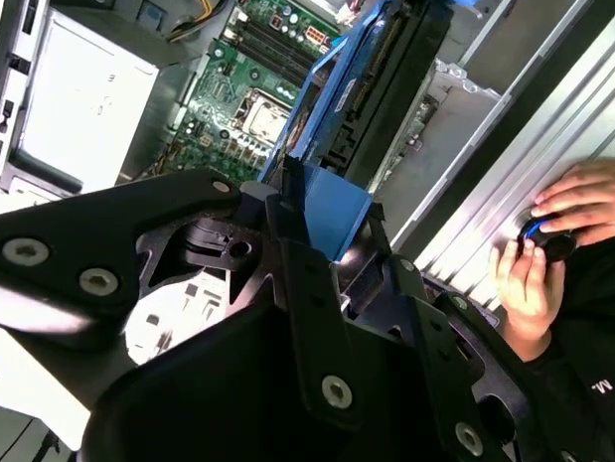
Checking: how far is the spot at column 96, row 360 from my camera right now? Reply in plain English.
From where the picture was taken, the spot at column 96, row 360 is about 64 millimetres away.
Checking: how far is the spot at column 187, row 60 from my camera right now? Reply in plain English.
From where the picture was taken, the spot at column 187, row 60 is about 369 millimetres away.
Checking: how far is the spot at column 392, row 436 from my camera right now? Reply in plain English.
From where the picture was taken, the spot at column 392, row 436 is about 70 millimetres away.
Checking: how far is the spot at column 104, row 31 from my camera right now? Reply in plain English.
From where the picture was taken, the spot at column 104, row 31 is about 295 millimetres away.
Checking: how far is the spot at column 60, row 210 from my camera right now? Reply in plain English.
From where the picture was taken, the spot at column 60, row 210 is about 74 millimetres away.
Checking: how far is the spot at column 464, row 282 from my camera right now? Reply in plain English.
From where the picture was taken, the spot at column 464, row 282 is about 576 millimetres away.
